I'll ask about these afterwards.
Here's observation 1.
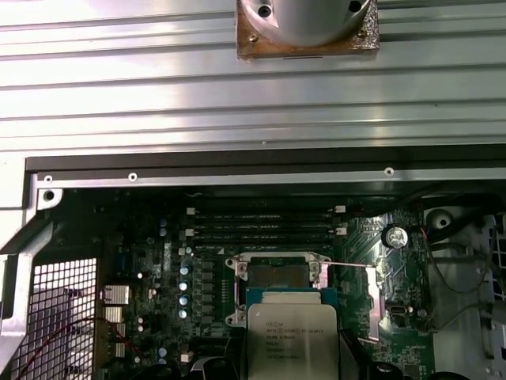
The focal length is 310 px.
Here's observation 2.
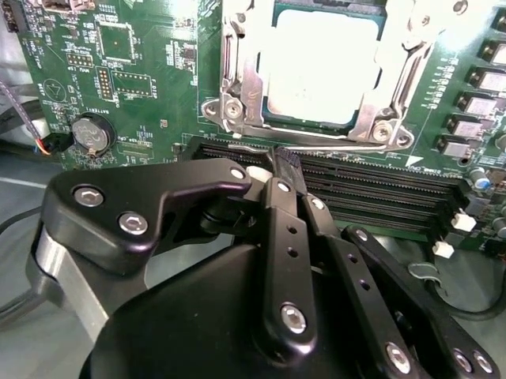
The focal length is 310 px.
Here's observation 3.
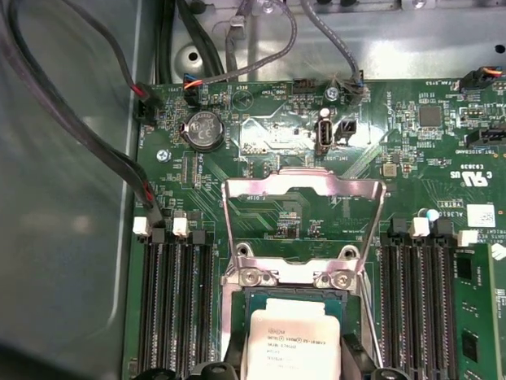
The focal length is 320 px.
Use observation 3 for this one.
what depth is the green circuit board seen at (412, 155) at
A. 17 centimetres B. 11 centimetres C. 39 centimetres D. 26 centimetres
A
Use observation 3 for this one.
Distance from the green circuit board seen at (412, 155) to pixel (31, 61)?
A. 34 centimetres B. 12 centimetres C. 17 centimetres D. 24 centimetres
C
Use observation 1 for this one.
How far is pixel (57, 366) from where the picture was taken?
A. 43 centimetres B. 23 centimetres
B
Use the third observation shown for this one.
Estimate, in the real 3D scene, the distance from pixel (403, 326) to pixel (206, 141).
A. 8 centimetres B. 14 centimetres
B
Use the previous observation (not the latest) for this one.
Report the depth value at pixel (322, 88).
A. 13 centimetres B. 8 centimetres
A
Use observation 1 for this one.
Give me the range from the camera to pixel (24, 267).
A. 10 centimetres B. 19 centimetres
B
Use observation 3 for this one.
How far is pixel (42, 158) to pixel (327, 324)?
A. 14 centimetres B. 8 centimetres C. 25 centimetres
A
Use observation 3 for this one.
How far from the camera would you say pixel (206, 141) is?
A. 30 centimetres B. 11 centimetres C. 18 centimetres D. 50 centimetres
C
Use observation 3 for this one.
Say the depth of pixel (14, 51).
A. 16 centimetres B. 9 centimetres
B
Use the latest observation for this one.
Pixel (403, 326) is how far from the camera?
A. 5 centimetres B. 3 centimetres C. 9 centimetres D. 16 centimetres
D
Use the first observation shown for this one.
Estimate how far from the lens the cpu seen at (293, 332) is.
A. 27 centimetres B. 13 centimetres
B
